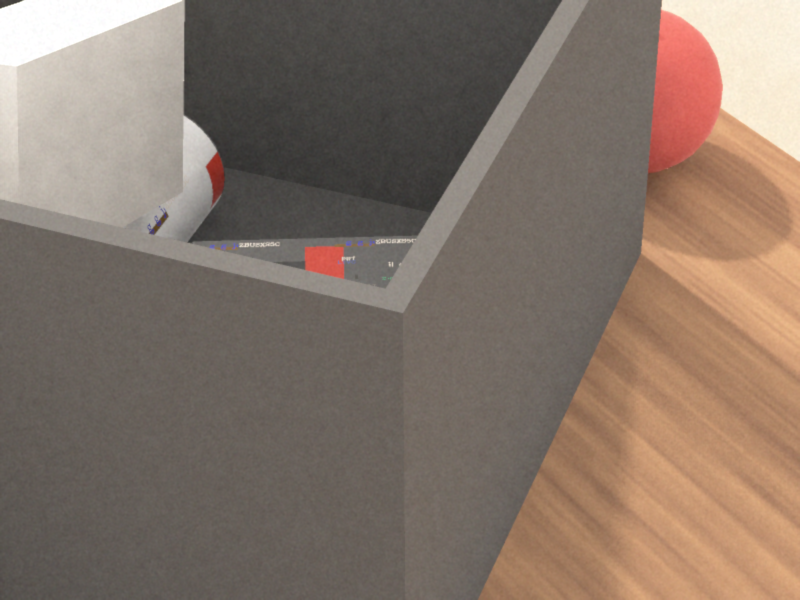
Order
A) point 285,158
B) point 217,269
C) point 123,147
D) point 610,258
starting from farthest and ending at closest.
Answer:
1. point 285,158
2. point 610,258
3. point 123,147
4. point 217,269

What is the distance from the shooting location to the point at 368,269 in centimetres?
75.4

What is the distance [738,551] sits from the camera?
68.3 centimetres

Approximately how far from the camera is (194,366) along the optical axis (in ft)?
1.811

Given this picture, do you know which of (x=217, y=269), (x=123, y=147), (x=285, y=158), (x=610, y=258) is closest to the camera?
(x=217, y=269)

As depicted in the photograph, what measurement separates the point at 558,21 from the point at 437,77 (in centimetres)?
16.8

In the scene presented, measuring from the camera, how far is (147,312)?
1.791ft

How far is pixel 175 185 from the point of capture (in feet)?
2.423

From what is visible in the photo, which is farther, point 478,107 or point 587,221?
point 478,107

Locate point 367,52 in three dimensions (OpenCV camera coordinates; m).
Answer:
(-0.012, -0.094, 0.788)

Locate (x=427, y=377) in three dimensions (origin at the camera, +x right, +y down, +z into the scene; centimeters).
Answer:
(0.7, 2.1, 54.8)

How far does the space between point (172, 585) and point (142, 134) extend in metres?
0.171

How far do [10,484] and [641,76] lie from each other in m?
0.269

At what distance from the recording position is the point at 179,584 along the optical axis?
24.05 inches

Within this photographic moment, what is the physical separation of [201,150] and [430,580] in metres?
0.246

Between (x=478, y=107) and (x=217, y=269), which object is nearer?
(x=217, y=269)

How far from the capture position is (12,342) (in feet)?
1.879

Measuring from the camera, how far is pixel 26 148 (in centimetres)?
63.1

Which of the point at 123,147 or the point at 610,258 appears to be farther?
the point at 610,258

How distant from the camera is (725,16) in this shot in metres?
1.124

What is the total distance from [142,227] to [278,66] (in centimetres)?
9.9

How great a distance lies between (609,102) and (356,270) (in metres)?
0.120

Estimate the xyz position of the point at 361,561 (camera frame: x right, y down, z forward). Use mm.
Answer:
(-11, 73, 575)
